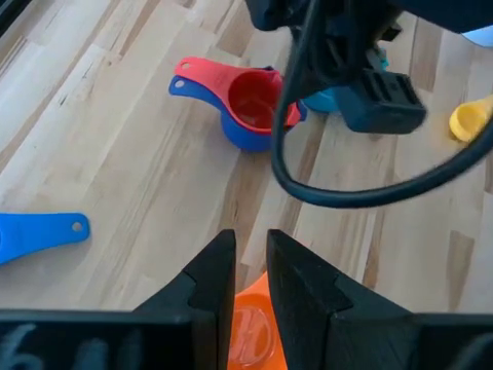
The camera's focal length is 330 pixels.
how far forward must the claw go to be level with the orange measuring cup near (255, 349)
15.1cm.
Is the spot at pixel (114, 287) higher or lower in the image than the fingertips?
Lower.
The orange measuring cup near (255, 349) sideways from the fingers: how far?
Right: 2.0cm.
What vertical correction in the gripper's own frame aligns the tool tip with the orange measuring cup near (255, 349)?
Down: 20.1cm.
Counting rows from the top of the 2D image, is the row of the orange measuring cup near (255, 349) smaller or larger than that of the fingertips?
Larger.
